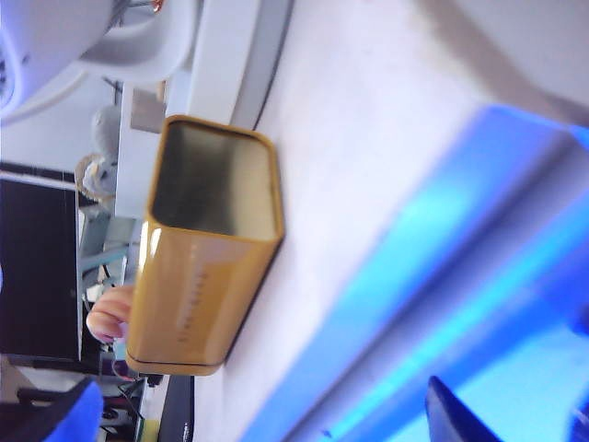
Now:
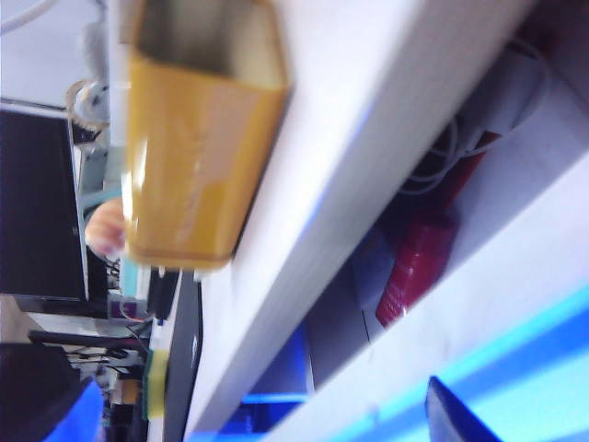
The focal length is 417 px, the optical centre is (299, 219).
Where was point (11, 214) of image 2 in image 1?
[12, 276]
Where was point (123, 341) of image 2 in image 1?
[113, 400]
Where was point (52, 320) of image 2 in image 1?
[43, 375]
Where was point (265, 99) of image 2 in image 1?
[259, 247]
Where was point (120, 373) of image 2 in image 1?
[108, 432]
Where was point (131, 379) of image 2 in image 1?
[120, 439]
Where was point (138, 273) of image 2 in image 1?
hidden
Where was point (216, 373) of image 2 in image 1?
out of view
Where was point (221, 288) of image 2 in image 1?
[214, 387]
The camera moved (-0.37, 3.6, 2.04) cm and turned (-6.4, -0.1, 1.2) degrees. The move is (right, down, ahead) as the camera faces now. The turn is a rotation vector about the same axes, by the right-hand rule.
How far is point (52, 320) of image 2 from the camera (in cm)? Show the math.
In image 1: (43, 375)
Lens distortion: small
With the camera's turn undone = (43, 375) rotated by (6.4, 0.1, -1.2) degrees = (56, 329)
Shift in y = 329 - 320 = 9 px, too small to triangulate
Depth by eye: about 154.2 cm
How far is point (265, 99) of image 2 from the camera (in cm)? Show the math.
In image 1: (259, 247)
Lens distortion: small
With the camera's turn undone = (259, 247) rotated by (6.4, 0.1, -1.2) degrees = (260, 201)
Shift in y = 201 - 99 = 102 px
Pixels from centre = 201 - 219 = -18 px
Depth = (focal length * move down - pixels from centre * move ahead) / shift = (417 * 3.6 - (-18) * 2.04) / 102 = (1501.2 - (-36.72)) / 102 = 1537.92 / 102 = 15.1 cm
